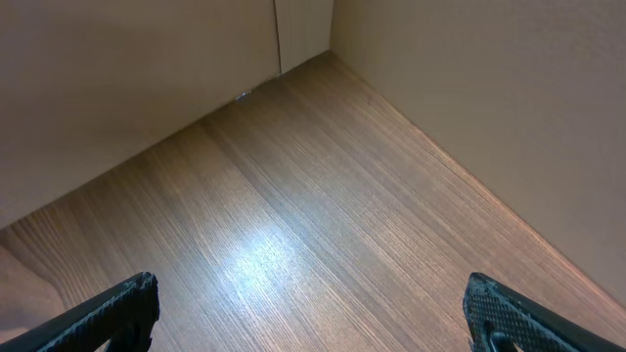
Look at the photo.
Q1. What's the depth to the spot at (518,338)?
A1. 7.1 centimeters.

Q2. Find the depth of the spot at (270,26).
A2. 49.6 centimeters.

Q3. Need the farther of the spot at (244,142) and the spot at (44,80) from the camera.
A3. The spot at (244,142).

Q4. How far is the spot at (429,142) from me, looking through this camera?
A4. 52.2 centimeters.

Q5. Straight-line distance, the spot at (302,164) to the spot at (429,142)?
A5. 21.3 centimeters.

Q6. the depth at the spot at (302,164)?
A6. 49.8 centimeters.

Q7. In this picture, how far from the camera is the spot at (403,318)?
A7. 39.3 centimeters.

